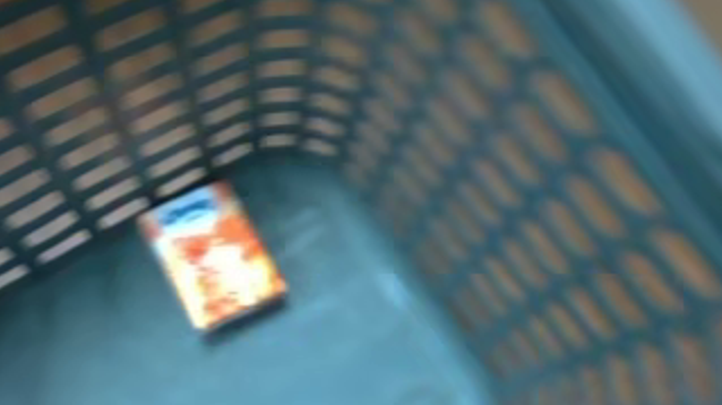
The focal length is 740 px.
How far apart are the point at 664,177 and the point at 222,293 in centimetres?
24.4

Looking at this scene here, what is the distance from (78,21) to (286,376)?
0.223m

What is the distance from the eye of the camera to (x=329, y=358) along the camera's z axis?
1.392ft

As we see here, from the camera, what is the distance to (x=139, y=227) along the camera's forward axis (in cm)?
43.9

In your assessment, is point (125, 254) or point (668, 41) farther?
point (125, 254)

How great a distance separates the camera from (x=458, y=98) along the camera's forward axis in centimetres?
31.9

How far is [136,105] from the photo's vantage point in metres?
0.347

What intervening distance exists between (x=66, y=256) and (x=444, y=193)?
0.705ft

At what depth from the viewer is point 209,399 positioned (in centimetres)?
40.9

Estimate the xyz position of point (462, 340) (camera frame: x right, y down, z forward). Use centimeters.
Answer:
(6.0, 8.1, 42.4)

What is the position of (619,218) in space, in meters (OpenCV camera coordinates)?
(0.097, 0.006, 0.271)

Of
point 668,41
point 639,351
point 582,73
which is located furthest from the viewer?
point 639,351

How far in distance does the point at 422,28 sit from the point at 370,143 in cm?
10.2

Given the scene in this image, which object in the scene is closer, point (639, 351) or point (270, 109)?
point (639, 351)

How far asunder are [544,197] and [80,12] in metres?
0.193

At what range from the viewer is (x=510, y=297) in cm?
35.7

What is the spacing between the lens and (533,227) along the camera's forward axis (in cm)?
31.6

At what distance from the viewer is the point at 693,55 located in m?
0.233

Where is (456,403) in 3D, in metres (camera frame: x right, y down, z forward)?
(0.056, 0.118, 0.421)

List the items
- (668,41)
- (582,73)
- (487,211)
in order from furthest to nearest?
(487,211), (582,73), (668,41)

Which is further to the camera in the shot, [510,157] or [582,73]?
[510,157]

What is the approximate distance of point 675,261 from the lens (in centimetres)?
25.9

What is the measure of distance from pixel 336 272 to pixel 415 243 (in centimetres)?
5.5
